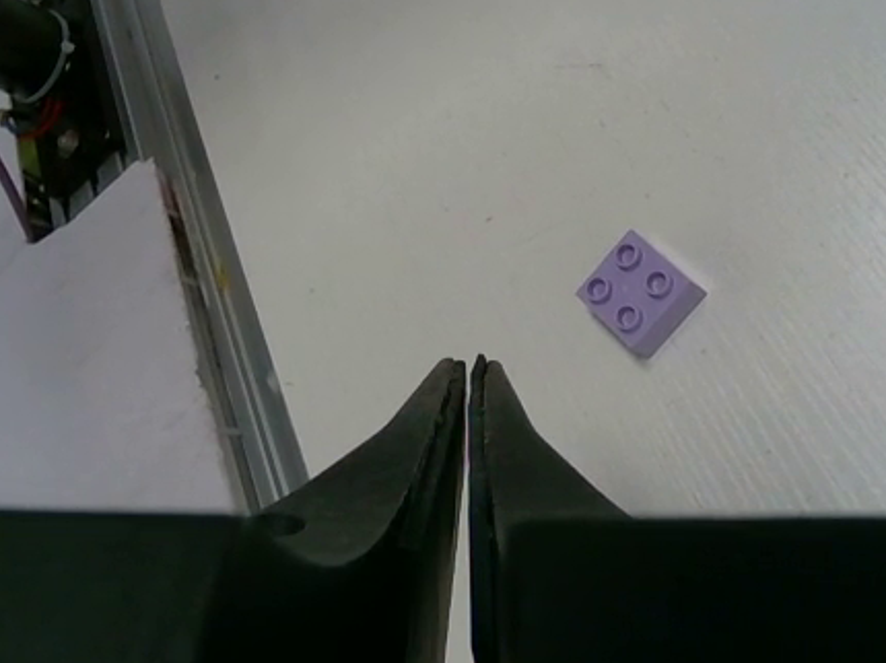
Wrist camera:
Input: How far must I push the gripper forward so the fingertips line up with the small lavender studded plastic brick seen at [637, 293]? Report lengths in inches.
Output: 3.8 inches.
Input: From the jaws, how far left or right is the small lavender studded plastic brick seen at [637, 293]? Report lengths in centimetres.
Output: 5.3 centimetres right.
